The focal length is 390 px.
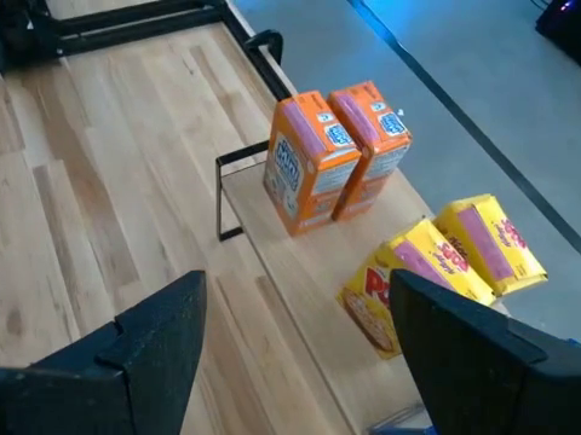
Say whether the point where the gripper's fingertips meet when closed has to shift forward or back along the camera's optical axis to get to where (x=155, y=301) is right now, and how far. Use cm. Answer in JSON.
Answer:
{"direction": "back", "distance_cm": 2.7}

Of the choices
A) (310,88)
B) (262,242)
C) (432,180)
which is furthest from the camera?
(310,88)

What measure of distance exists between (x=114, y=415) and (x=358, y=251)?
1.189ft

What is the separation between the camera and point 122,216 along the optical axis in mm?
539

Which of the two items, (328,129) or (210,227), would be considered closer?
(328,129)

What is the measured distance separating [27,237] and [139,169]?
17.8 centimetres

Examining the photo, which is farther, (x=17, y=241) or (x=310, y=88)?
(x=310, y=88)

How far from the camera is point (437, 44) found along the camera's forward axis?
2.306 meters

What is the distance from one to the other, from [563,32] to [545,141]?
87.5 centimetres

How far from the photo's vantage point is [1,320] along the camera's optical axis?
1.468 ft

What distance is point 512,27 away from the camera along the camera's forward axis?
2488mm

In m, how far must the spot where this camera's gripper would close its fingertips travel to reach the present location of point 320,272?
0.281

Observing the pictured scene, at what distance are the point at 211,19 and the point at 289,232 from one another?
57.4 centimetres

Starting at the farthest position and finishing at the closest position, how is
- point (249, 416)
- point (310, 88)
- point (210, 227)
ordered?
point (310, 88) → point (210, 227) → point (249, 416)

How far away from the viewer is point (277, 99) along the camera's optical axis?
69.7cm

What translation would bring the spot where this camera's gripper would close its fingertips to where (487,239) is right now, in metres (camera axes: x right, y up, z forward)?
(0.134, 0.003, 0.174)

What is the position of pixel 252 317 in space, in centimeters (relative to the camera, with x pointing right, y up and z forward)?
(-5.0, -12.8, 50.2)

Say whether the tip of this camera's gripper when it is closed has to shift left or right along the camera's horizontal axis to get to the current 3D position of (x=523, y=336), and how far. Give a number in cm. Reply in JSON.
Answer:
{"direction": "right", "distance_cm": 3.6}

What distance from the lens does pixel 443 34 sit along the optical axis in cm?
235.9

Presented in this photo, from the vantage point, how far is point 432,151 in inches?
73.99

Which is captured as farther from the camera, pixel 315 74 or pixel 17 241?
pixel 315 74

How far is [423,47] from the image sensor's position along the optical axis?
2.277m

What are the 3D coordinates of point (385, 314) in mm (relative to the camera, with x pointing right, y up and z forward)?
(75, -78, 317)

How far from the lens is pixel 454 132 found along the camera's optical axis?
196.5 cm

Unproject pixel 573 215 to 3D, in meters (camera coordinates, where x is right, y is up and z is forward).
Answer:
(1.245, 0.008, 1.802)

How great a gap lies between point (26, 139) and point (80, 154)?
8.9 cm

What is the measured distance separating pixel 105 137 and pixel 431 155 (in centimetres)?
159.0
